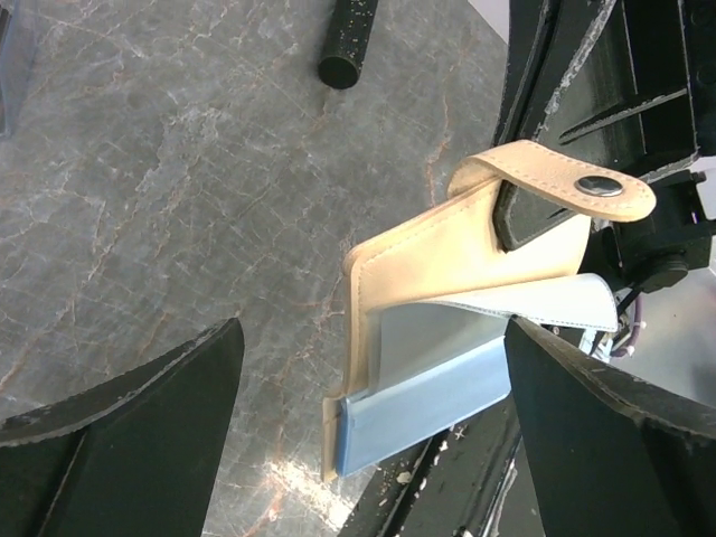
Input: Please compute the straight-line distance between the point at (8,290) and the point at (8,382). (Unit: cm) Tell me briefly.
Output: Around 5.0cm, point to point.
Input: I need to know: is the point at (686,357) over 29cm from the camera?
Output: yes
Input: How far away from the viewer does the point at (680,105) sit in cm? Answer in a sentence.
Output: That's 15.4cm.
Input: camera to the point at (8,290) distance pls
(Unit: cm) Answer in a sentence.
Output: That's 27.2cm.
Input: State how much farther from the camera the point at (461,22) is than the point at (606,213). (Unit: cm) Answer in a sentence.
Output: Depth difference is 50.9cm.
